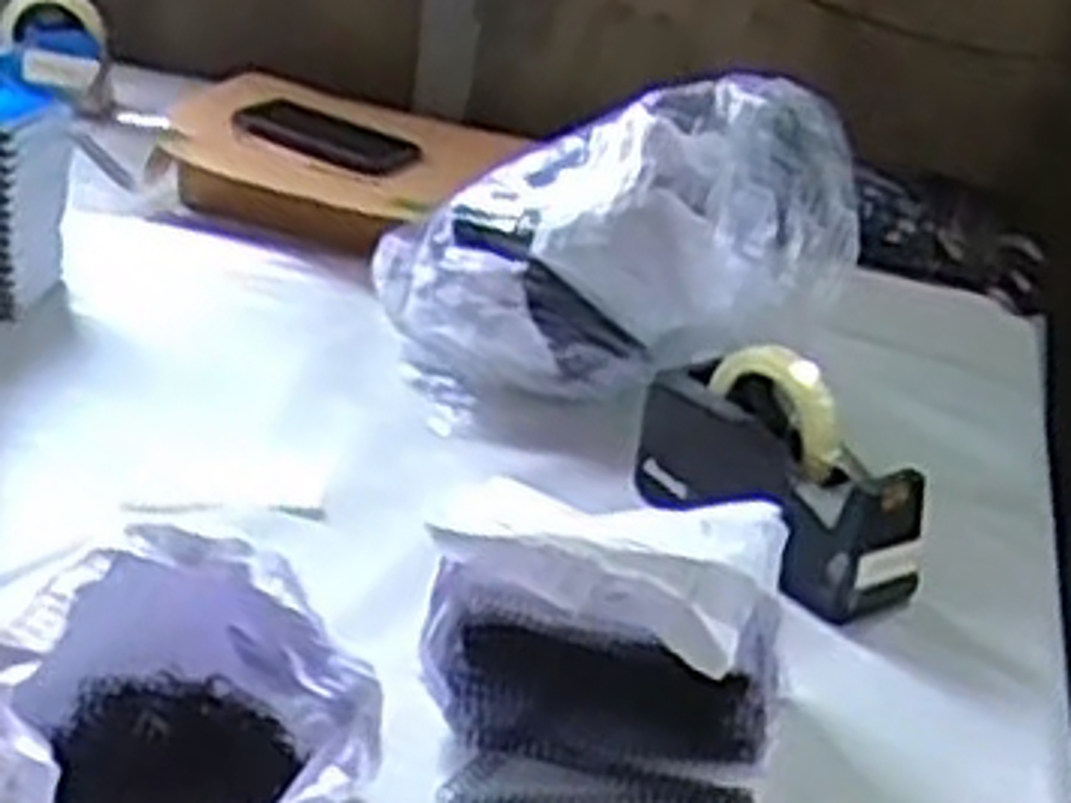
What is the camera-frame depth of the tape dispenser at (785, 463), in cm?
113.3
